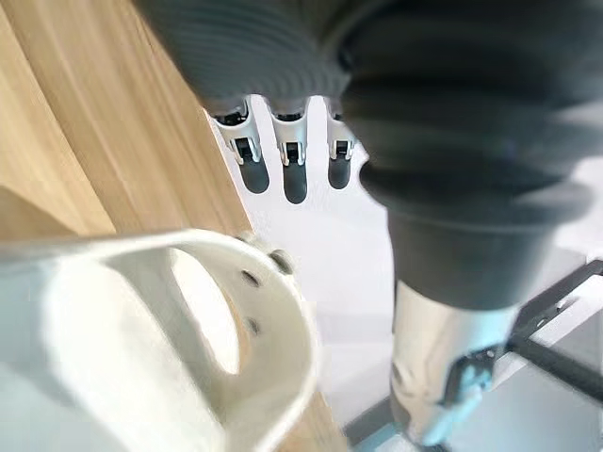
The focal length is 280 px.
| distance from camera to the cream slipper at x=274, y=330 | 10 cm |
